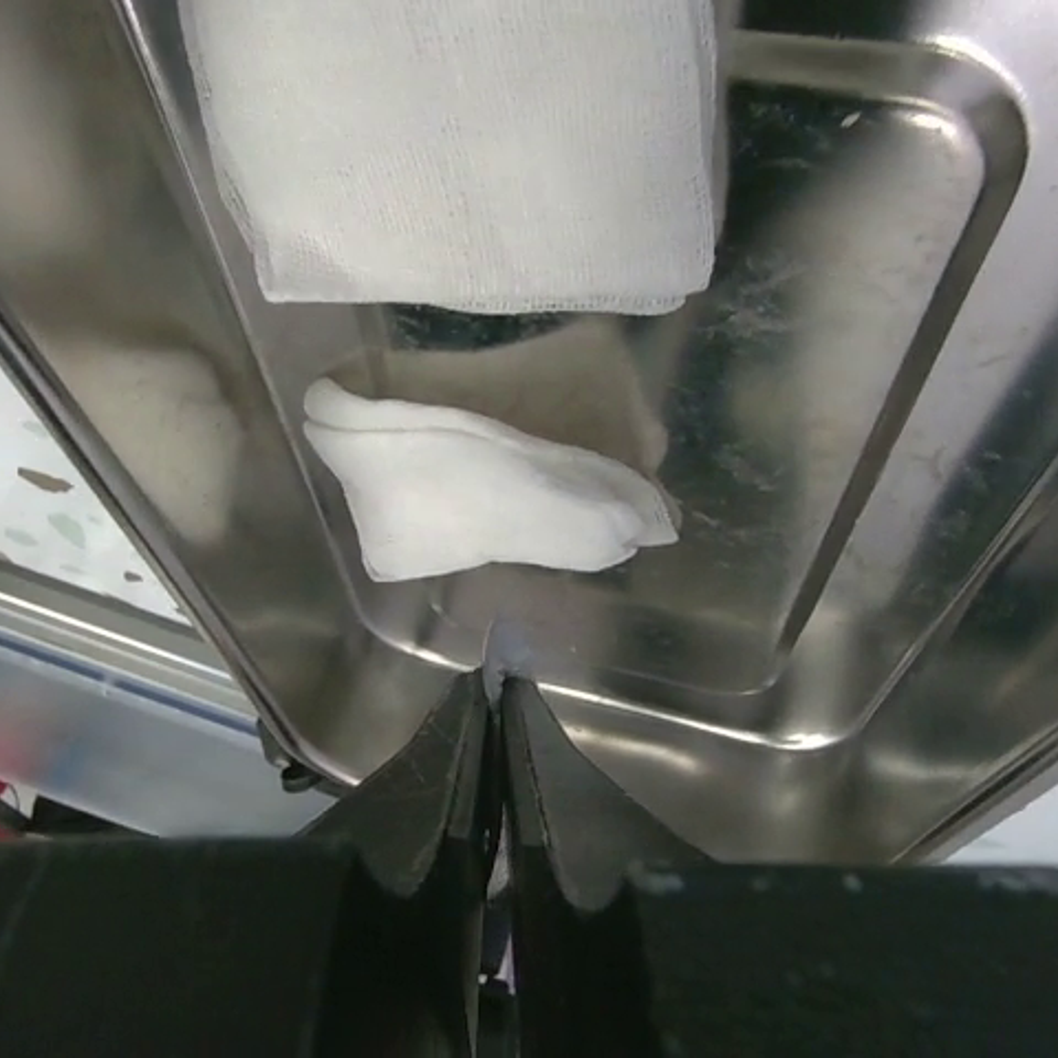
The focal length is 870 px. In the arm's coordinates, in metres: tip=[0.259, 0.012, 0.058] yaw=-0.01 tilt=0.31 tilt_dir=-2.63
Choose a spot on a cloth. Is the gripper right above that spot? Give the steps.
Cloth: at (492, 155)
Going straight down, the gripper lands at: (531, 497)
Gap right in the image: about -0.010 m
Gap up in the image: about 0.068 m
Image right, in the arm's axes = (cos(yaw), sin(yaw)) = (cos(-0.01), sin(-0.01)) = (1.000, -0.010)
Image up, in the arm's axes = (-sin(yaw), cos(yaw)) = (0.010, 1.000)
Move = gap right * image right + gap up * image up = -0.010 * (1.000, -0.010) + 0.068 * (0.010, 1.000) = (-0.009, 0.068) m
New position = tip + move = (0.259, 0.012) + (-0.009, 0.068) = (0.250, 0.080) m
Distance to move = sqrt((-0.009)^2 + 0.068^2) = 0.069 m
Lined up (within 0.02 m)? 0.069 >= 0.02, so no
